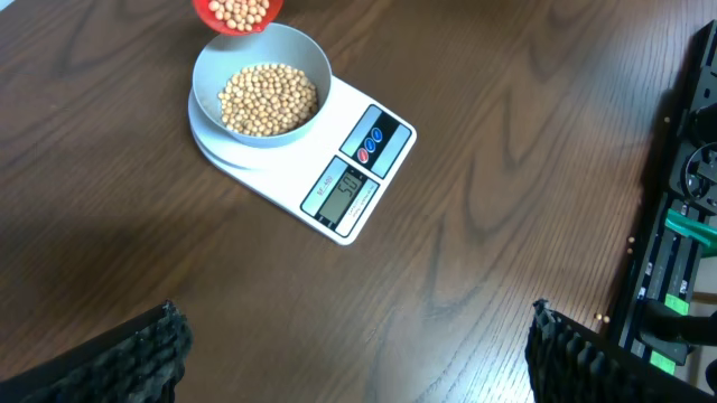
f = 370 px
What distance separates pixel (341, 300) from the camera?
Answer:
13.8 in
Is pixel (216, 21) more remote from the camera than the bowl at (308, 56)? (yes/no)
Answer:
no
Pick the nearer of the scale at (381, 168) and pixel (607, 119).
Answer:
the scale at (381, 168)
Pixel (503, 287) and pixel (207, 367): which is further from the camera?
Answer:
pixel (503, 287)
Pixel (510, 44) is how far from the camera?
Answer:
18.7 in
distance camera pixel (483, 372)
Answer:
13.6 in
